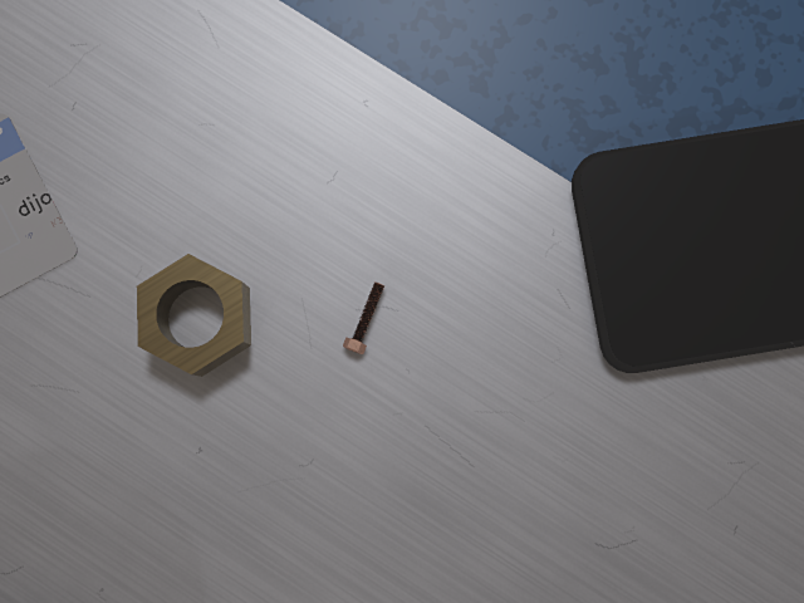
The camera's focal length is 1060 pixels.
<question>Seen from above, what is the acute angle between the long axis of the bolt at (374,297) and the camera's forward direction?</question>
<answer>23°</answer>
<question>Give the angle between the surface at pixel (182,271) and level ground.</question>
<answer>0°</answer>
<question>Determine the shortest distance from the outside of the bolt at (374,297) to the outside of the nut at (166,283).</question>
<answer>2.9 centimeters</answer>
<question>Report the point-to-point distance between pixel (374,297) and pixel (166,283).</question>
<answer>6.4 centimeters</answer>
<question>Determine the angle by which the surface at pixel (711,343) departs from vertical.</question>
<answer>90°</answer>
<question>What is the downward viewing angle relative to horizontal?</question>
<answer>84°</answer>
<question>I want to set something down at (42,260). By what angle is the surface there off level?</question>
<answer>0°</answer>
